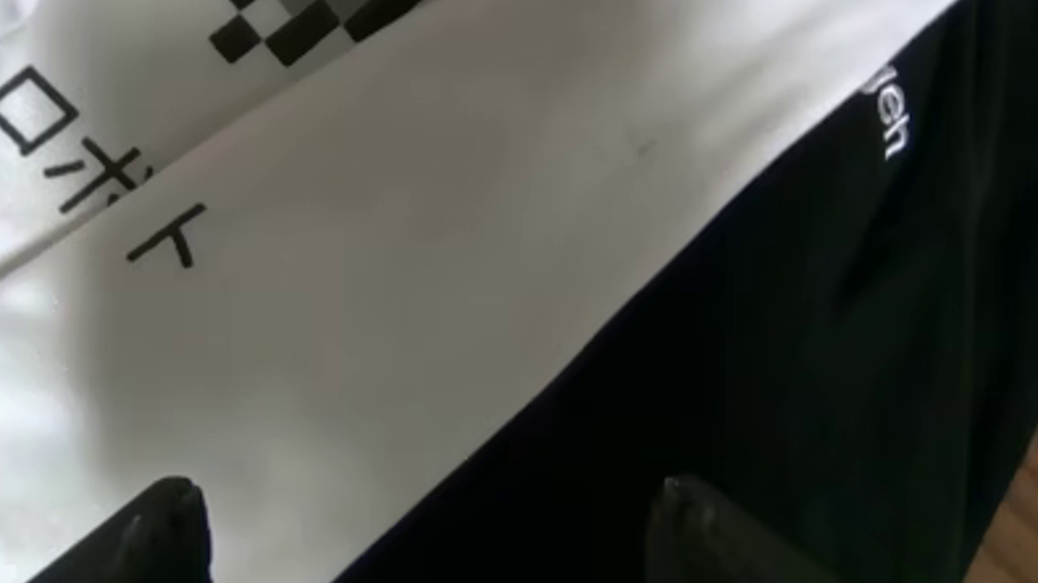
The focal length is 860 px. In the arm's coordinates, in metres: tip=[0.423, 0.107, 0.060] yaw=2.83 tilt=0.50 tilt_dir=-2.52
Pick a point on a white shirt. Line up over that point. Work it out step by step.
White shirt: pixel (371, 245)
Where the gripper would land: (332, 401)
Offset right in the image ≈ 0.006 m
Offset up in the image ≈ 0.026 m
Image right, in the arm's axes = (cos(yaw), sin(yaw)) = (cos(2.83), sin(2.83)) = (-0.952, 0.307)
Image up, in the arm's axes = (-sin(yaw), cos(yaw)) = (-0.307, -0.952)
Move = offset right × image right + offset up × image up = 0.006 × (-0.952, 0.307) + 0.026 × (-0.307, -0.952) = (-0.014, -0.023) m
Target = tip + move = (0.423, 0.107) + (-0.014, -0.023) = (0.409, 0.084) m
Distance to move = √((-0.014)² + (-0.023)²) = 0.027 m
Lined up before moving (within 0.02 m)? 0.027 ≥ 0.02, so no
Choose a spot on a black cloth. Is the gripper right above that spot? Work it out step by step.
Black cloth: pixel (900, 350)
Where the gripper would land: (332, 401)
Offset right in the image ≈ 0.120 m
Offset up in the image ≈ 0.002 m
Image right, in the arm's axes = (cos(yaw), sin(yaw)) = (cos(2.83), sin(2.83)) = (-0.952, 0.307)
Image up, in the arm's axes = (-sin(yaw), cos(yaw)) = (-0.307, -0.952)
Move = offset right × image right + offset up × image up = 0.120 × (-0.952, 0.307) + 0.002 × (-0.307, -0.952) = (-0.115, 0.035) m
Target = tip + move = (0.423, 0.107) + (-0.115, 0.035) = (0.308, 0.142) m
Distance to move = √((-0.115)² + 0.035²) = 0.120 m
Lined up (within 0.02 m)? 0.120 ≥ 0.02, so no
